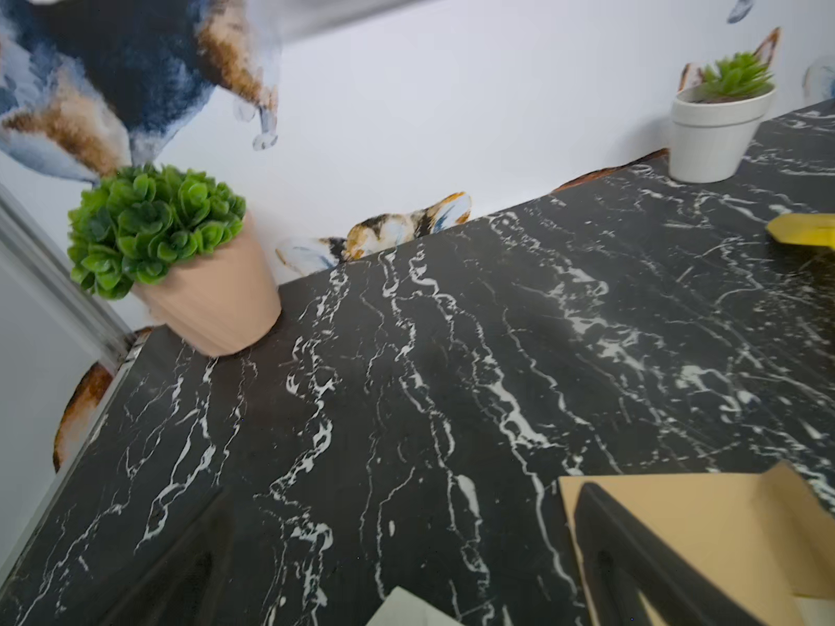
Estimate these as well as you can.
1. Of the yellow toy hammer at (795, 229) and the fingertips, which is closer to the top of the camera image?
The yellow toy hammer at (795, 229).
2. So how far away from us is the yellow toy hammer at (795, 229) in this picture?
30.4 cm.
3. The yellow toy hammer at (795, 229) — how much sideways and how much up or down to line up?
Right by 33.8 cm, up by 0.6 cm.
